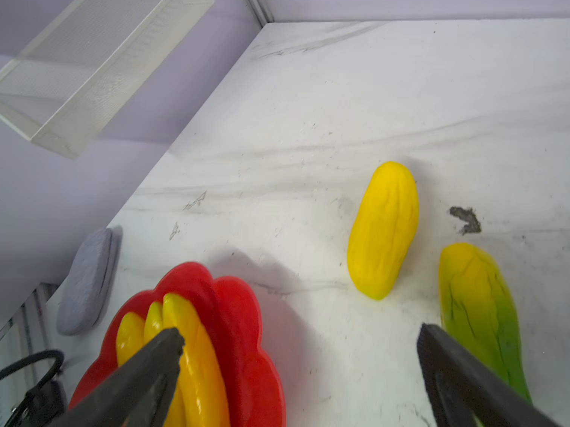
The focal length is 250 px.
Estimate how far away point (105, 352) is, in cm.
28.7
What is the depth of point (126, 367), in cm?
7.2
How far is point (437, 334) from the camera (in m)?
0.084
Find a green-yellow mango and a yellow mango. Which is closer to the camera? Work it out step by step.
Green-yellow mango: pixel (478, 308), depth ≈ 17.6 cm
Yellow mango: pixel (383, 230), depth ≈ 22.4 cm
Depths: 17.6 < 22.4
Closer to the camera: green-yellow mango
